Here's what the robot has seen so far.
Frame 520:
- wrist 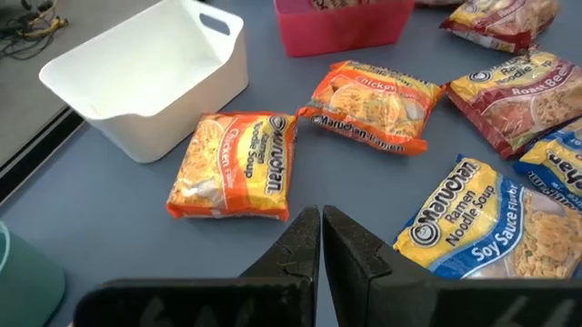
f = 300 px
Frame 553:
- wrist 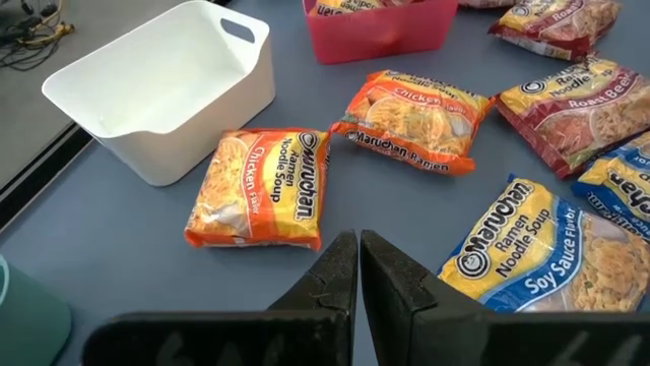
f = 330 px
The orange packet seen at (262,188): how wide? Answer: around 4.2 inches
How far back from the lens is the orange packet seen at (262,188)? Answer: around 10.7 inches
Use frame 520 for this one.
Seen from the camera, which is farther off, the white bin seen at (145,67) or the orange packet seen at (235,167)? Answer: the white bin
